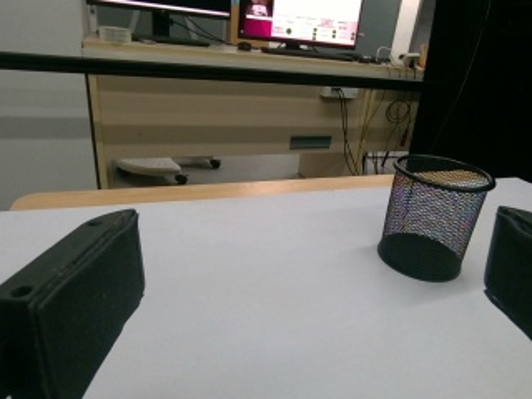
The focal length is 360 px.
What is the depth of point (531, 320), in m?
0.077
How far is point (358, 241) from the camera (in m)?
0.395
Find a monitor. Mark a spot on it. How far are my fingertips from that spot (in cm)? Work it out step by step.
Where the fingertips would meet: at (307, 223), depth ≈ 11.4 cm
Monitor: at (296, 22), depth ≈ 170.1 cm
Forward = object depth - fingertip depth = 170.1 - 11.4 = 158.7 cm
Right of the fingertips ≈ 8.6 cm
Down from the fingertips ≈ -84.5 cm
Distance = √(forward² + right² + down²) = √(158.7² + 8.6² + (-84.5)²) = 180.0 cm
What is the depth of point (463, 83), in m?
1.338
